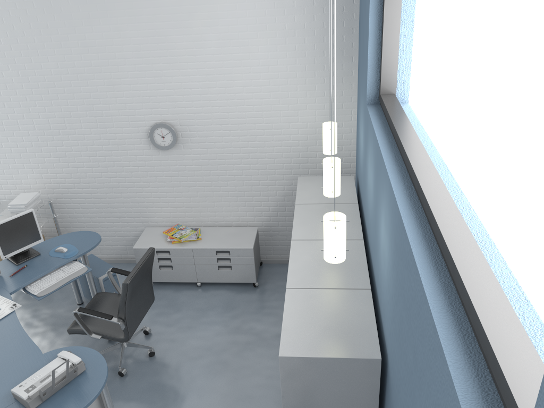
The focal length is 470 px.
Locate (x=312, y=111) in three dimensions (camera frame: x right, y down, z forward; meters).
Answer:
(0.38, -0.87, 4.43)

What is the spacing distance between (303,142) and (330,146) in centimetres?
70

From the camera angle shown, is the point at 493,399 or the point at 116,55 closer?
the point at 493,399

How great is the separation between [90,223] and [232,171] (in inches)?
69.8

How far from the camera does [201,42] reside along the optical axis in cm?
423

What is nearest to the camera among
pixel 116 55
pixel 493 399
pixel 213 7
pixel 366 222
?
pixel 493 399

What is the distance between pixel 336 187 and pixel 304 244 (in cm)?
48

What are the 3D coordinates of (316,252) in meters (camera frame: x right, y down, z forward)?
(0.31, 0.34, 3.28)

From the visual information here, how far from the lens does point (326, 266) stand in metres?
3.12

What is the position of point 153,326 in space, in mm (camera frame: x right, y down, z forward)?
(-1106, 1146, 4409)

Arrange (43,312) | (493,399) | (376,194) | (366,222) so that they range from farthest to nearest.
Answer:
(43,312) > (366,222) > (376,194) > (493,399)

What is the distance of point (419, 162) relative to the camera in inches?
85.8

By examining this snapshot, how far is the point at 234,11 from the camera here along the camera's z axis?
4091 millimetres

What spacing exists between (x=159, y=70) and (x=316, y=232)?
2.19 m

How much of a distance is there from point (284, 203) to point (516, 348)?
381 cm

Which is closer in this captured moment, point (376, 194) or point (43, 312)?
point (376, 194)

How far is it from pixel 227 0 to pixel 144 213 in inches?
92.6

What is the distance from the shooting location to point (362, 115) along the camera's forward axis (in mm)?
3783

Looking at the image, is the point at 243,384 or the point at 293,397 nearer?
the point at 293,397

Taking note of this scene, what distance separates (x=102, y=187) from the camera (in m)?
5.02

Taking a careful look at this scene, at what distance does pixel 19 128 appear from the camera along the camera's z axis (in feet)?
15.7

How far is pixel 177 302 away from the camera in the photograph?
470 cm

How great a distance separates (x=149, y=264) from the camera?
12.5 feet
